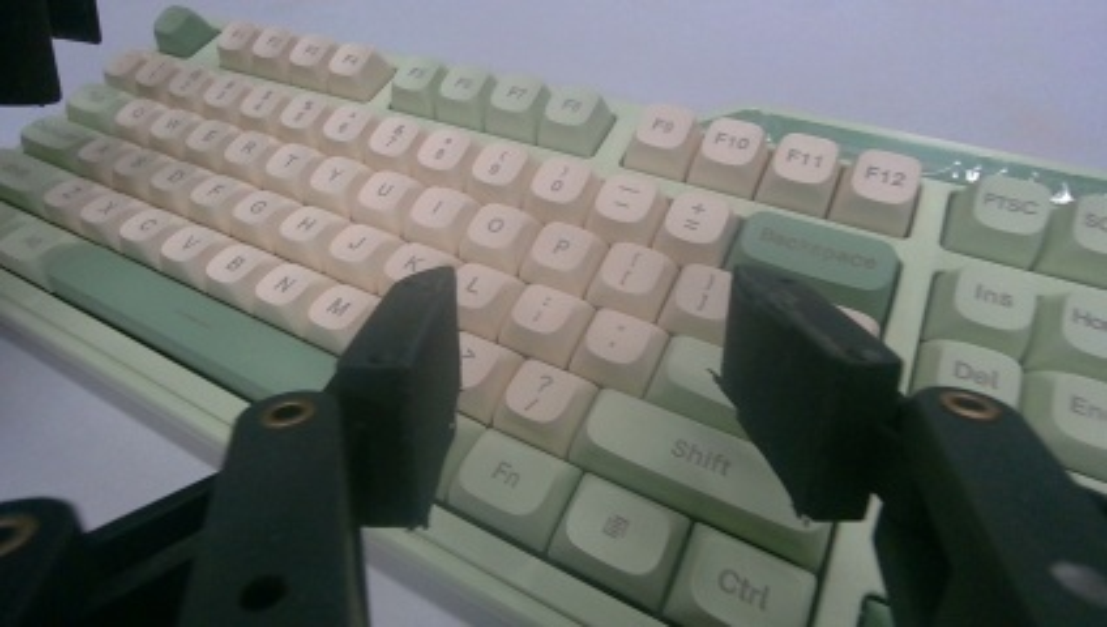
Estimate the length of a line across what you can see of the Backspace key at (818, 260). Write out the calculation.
Actual size ≈ 3.5 cm
Edge pixels: (742, 231), (893, 289)
Size in the image = √((893 − 742)² + (289 − 231)²) = 162 px
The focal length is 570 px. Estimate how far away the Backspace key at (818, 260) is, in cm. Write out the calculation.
Depth = focal length × actual size ÷ size in the image = 570 × 3.5 ÷ 162 = 12.3 cm
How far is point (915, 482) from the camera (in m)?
0.065
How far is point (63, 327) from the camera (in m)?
0.157
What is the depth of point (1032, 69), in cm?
21.7
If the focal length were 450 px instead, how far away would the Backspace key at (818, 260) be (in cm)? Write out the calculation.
Depth = focal length × actual size ÷ size in the image = 450 × 3.5 ÷ 162 = 9.7 cm
